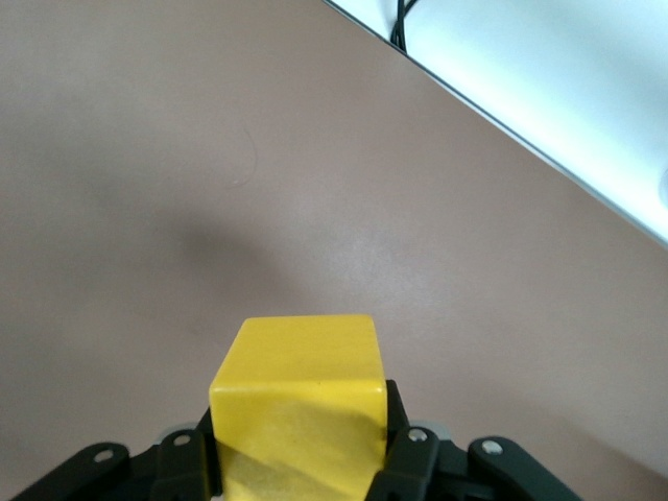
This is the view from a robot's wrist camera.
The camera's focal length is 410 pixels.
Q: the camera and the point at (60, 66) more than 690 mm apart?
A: nope
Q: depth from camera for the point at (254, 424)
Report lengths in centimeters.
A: 11.5 cm
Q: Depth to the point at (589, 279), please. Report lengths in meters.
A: 0.397 m
